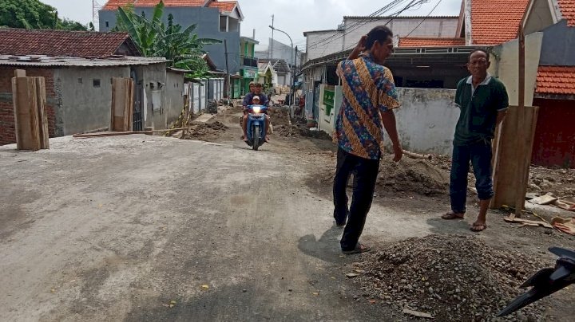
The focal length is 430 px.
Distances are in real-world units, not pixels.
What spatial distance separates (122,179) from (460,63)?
12.1 meters

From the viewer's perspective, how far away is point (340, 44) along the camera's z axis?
38.3m

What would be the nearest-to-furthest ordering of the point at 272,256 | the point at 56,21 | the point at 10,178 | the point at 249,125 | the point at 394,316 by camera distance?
the point at 394,316
the point at 272,256
the point at 10,178
the point at 249,125
the point at 56,21

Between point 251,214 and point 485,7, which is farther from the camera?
point 485,7

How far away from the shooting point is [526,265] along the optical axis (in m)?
3.46

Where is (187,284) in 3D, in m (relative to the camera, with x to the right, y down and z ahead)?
(-0.71, 0.88, 3.04)

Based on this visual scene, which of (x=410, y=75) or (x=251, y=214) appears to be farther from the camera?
(x=410, y=75)

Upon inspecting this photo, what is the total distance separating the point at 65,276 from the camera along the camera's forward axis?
10.0ft

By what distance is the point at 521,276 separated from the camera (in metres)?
3.27

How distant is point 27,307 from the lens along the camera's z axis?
2664 mm

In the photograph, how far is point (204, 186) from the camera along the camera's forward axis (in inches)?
224

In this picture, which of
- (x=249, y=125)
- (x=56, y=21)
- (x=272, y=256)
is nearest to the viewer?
(x=272, y=256)

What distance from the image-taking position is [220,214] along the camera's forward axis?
4598 millimetres

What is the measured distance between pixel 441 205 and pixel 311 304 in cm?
339

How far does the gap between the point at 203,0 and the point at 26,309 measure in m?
41.4

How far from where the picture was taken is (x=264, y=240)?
3.93 m

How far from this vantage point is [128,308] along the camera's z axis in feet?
8.91

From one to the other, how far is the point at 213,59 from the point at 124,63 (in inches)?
1199

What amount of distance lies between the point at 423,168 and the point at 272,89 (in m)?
48.6

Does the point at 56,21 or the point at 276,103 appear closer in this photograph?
the point at 56,21

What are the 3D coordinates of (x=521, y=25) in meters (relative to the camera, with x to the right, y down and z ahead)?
(2.52, -1.46, 4.64)

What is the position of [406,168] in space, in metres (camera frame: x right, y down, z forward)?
(1.88, 0.12, 6.78)

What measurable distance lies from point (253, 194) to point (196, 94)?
75.5 feet
